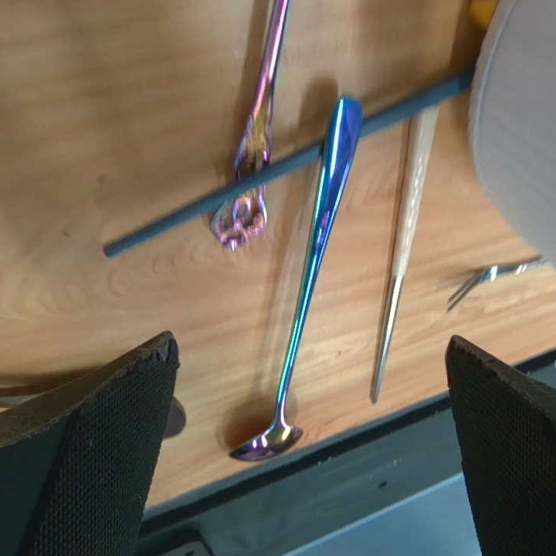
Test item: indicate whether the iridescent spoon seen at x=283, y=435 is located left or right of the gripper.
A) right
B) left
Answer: B
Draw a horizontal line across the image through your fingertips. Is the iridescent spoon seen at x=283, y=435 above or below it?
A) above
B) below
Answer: B
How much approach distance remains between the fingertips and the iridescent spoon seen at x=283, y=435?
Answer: 2.3 cm
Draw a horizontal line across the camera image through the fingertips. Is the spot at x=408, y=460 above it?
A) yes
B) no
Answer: B
